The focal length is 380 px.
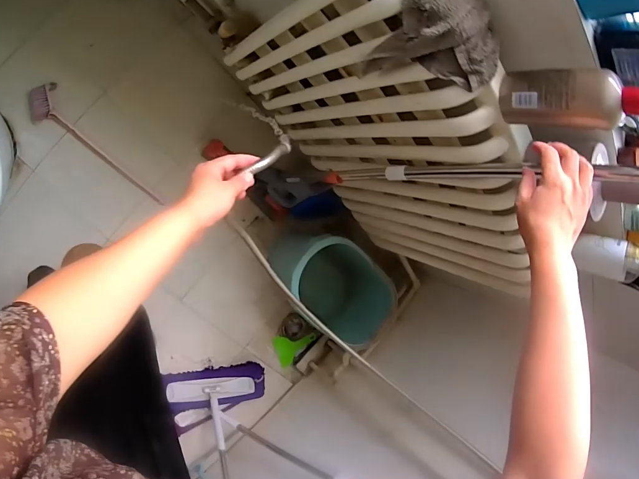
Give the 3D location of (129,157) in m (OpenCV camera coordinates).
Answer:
(-0.506, -0.228, 0.924)

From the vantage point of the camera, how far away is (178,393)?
1133 millimetres

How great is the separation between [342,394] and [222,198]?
3.089ft

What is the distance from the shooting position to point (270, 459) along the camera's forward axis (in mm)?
962

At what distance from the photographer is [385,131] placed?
710mm

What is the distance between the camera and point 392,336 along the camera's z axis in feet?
4.680

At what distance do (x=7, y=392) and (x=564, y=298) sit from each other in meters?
0.415

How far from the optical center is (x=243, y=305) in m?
1.216

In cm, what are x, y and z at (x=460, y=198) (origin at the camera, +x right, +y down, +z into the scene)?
(28.4, -8.2, 72.3)

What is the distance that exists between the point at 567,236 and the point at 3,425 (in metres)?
0.472

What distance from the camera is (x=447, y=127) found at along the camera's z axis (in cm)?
56.8

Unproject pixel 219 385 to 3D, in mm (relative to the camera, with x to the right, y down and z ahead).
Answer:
(-325, 493, 1184)

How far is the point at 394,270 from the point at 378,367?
380 mm

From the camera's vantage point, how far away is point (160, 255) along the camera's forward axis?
0.316 metres

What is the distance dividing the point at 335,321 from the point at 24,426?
1.553 metres

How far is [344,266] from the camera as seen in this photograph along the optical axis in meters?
1.284

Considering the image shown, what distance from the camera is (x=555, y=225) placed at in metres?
0.318
